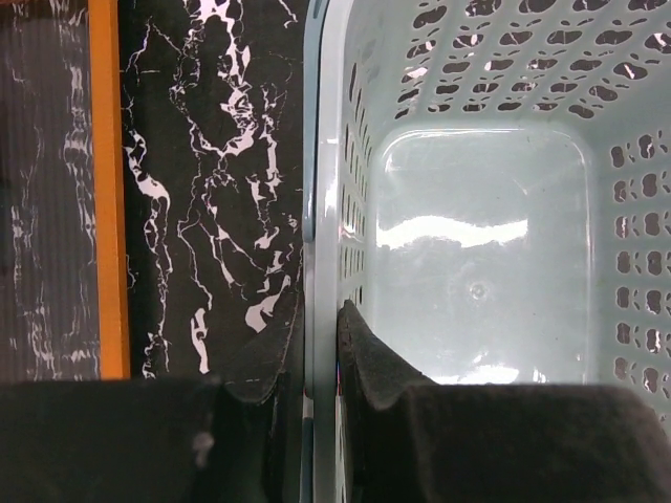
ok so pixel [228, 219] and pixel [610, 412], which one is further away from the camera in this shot pixel [228, 219]
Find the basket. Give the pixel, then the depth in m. [504, 64], 0.209 m
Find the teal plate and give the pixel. not in view
